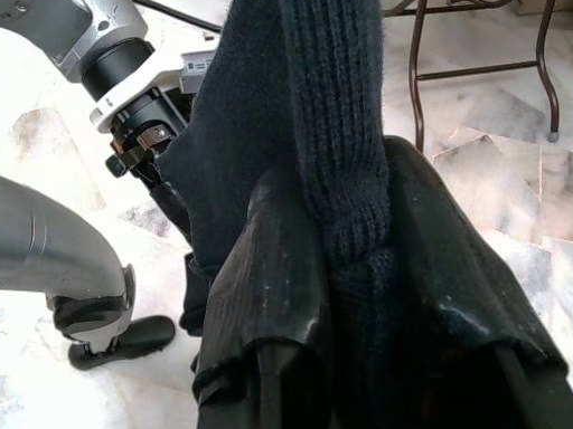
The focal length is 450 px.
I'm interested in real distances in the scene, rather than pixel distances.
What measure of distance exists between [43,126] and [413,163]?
1.130 metres

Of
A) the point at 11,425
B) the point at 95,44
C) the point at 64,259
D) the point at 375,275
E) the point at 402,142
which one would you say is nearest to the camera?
the point at 375,275

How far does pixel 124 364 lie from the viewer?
2.761 feet

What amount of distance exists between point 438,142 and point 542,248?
363 mm

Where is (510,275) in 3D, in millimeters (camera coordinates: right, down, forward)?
(32, 9, 63)

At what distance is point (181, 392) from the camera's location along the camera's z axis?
0.837 m

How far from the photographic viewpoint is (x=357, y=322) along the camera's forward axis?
0.212ft

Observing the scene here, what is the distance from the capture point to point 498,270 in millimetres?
63

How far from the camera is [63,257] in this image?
40.2 cm

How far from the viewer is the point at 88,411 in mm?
796

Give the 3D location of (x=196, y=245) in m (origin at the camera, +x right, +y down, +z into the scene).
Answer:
(-0.034, 0.012, 0.171)

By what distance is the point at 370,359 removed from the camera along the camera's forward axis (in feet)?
0.214

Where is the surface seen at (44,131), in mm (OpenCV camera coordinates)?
(-546, -188, 1024)

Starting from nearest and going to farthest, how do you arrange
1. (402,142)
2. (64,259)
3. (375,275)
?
(375,275) < (402,142) < (64,259)

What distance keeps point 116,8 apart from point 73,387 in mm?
744

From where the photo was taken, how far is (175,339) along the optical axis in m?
0.875

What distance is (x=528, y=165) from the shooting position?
117.5 cm

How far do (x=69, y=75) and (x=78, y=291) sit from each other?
0.242 m

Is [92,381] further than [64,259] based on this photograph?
Yes

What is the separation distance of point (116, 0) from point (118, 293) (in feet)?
1.101

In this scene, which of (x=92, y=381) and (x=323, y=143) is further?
(x=92, y=381)

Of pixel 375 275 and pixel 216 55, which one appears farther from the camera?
pixel 216 55

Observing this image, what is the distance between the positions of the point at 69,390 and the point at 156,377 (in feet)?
0.483
